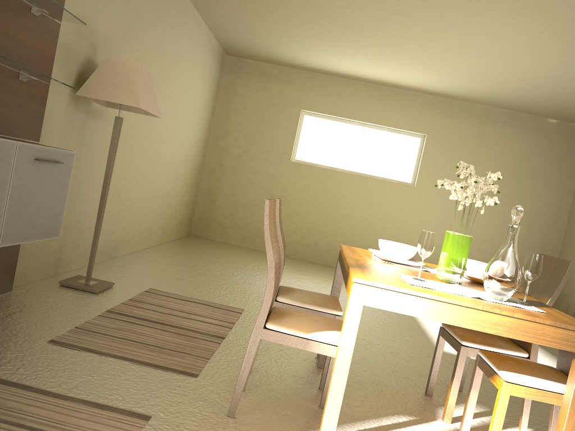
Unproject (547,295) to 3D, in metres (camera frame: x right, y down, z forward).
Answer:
(1.45, 0.45, 2.77)

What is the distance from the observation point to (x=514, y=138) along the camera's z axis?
7.78 m

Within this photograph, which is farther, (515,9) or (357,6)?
(357,6)

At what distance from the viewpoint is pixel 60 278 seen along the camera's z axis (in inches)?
158

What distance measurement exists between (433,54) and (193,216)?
439 cm

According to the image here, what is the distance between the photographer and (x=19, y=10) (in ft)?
9.51

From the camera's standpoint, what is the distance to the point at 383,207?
7960 millimetres

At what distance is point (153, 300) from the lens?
3933 mm

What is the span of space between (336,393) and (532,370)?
101 cm

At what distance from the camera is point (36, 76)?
291 cm

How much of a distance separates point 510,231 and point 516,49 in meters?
3.77

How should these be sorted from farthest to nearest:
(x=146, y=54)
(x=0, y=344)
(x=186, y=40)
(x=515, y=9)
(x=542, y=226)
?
(x=542, y=226) > (x=186, y=40) > (x=146, y=54) > (x=515, y=9) > (x=0, y=344)

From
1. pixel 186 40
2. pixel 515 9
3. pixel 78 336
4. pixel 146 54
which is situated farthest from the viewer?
pixel 186 40

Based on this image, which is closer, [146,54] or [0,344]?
[0,344]

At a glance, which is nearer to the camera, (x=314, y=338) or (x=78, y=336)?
(x=314, y=338)

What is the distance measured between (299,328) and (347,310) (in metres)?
0.34

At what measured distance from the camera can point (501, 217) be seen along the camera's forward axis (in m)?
7.84

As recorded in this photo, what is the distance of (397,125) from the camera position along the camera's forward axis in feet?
25.9

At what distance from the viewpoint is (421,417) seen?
275 centimetres

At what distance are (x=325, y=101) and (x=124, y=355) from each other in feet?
19.8

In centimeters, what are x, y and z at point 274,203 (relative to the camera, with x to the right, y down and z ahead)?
(-7, -6, 249)

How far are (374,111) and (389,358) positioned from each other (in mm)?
5031

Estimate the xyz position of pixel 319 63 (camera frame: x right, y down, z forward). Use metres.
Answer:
(0.48, -2.25, 7.37)
